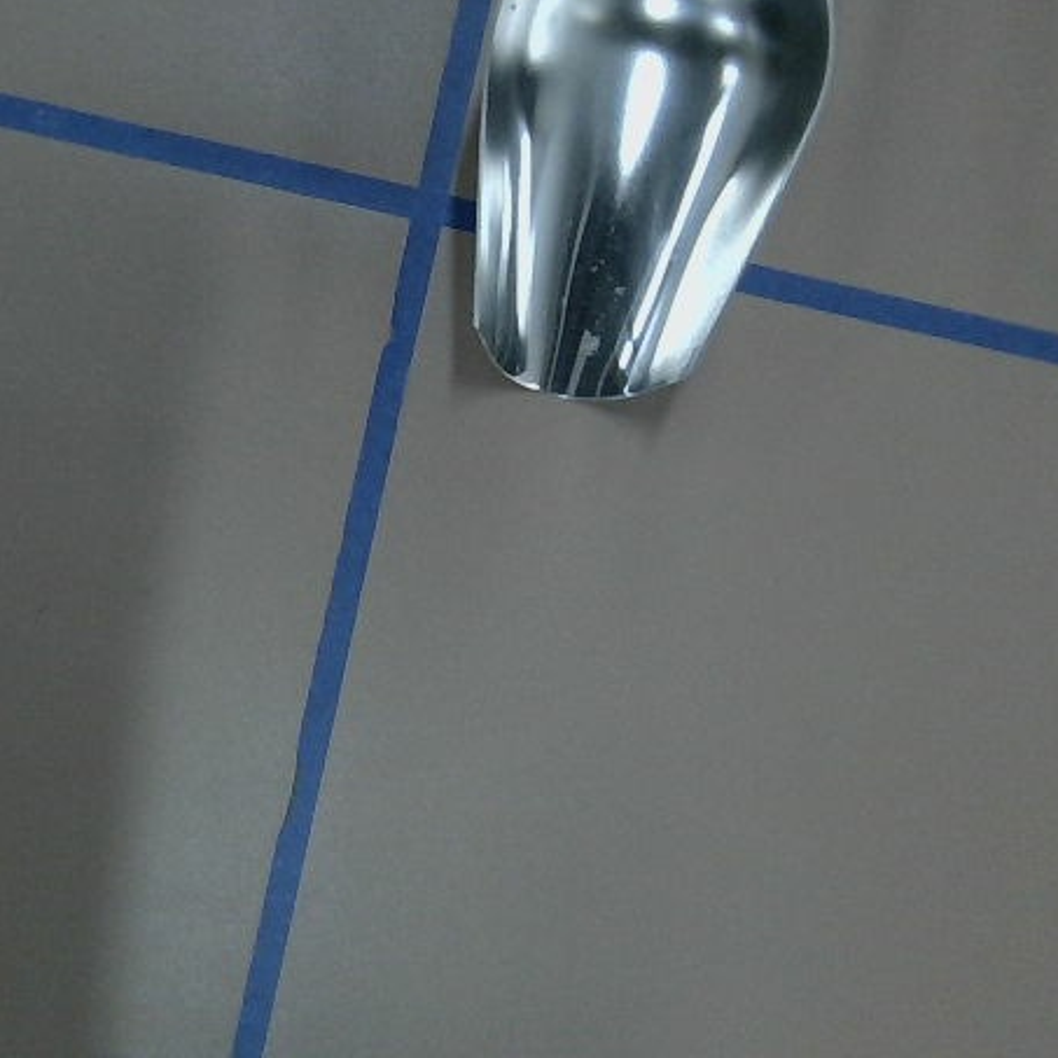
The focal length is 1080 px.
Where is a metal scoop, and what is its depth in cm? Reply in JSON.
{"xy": [650, 148], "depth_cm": 31.3}
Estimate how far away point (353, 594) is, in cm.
34.4
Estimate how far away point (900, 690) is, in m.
0.36
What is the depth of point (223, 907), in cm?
34.6
